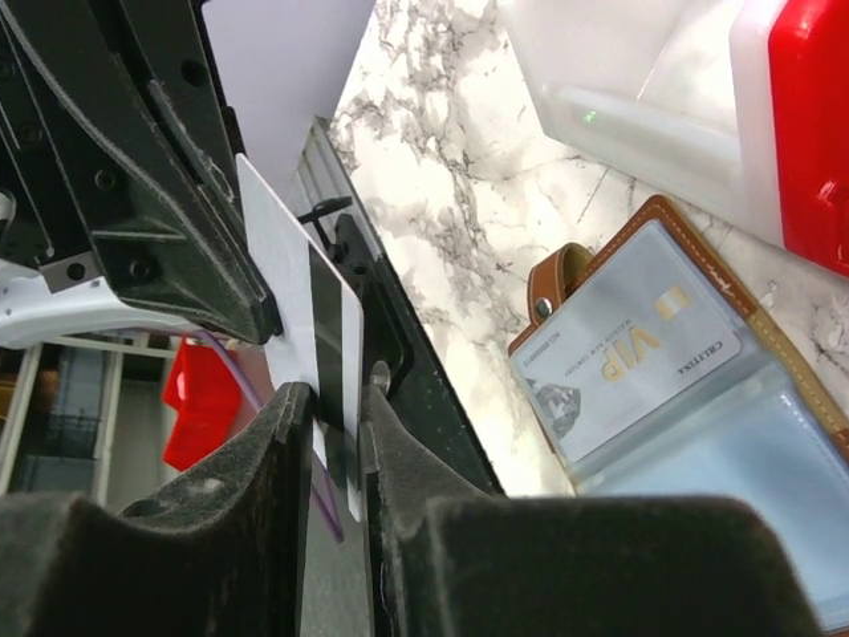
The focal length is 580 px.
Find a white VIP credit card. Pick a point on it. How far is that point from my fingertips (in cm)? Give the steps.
Where the fingertips would meet: pixel (334, 395), depth ≈ 14.9 cm
White VIP credit card: pixel (638, 337), depth ≈ 21.5 cm
Forward = object depth - fingertip depth = 21.5 - 14.9 = 6.6 cm
Right of the fingertips ≈ 11.2 cm
Down from the fingertips ≈ -1.3 cm
Total distance = sqrt(forward^2 + right^2 + down^2) = sqrt(6.6^2 + 11.2^2 + (-1.3)^2) = 13.1 cm
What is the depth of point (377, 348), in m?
0.432
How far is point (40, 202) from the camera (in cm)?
18.6
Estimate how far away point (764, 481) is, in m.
0.173
